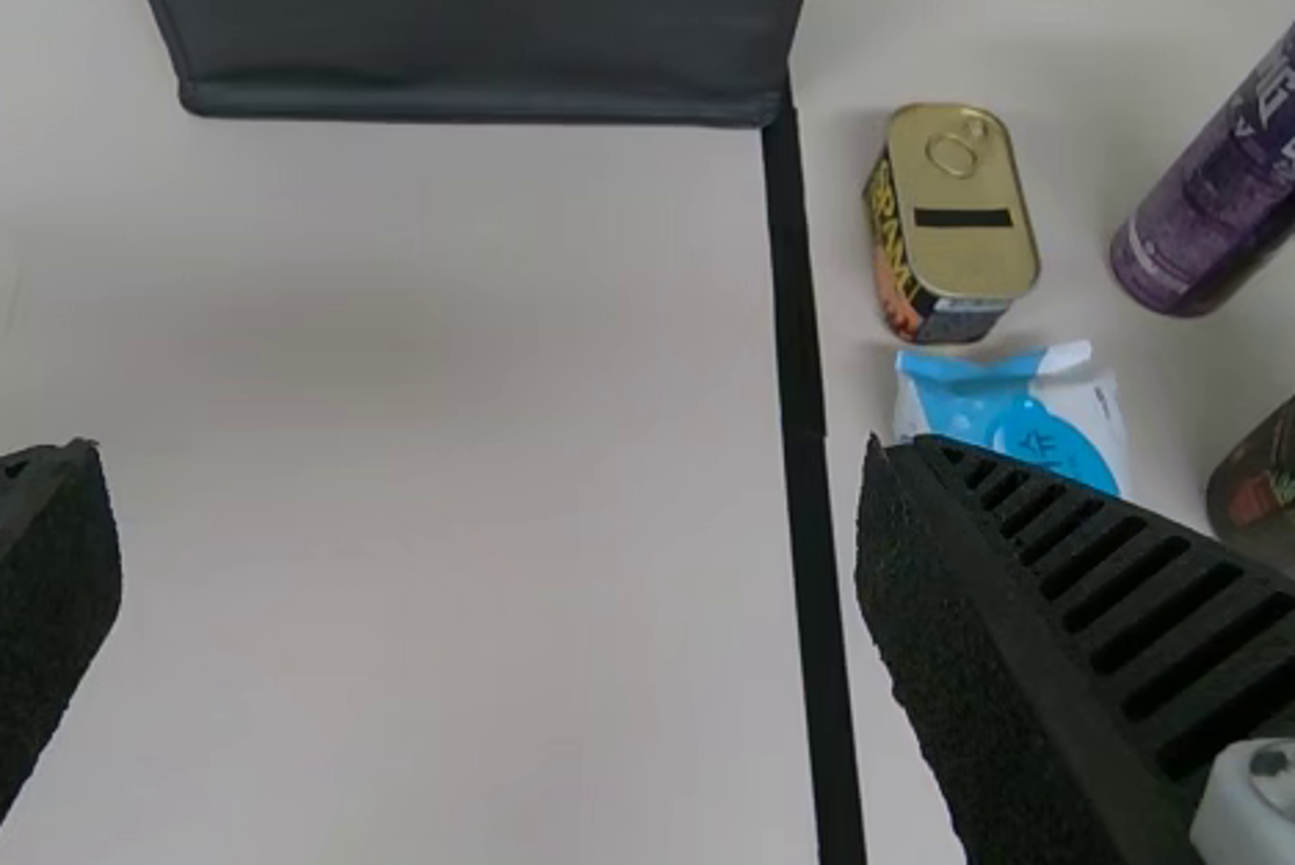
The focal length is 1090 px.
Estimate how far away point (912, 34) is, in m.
0.57
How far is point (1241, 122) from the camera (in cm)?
41.1
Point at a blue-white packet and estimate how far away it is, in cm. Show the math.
Position in the image: (1045, 407)
Edge pixels: (896, 420), (1119, 420)
Size in pixels = 1119 - 896 = 223 px
Real size: about 8.4 cm
Depth = focal length * real size / size in pixels = 1090 * 8.4 / 223 = 41.1 cm
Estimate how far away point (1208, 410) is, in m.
0.48
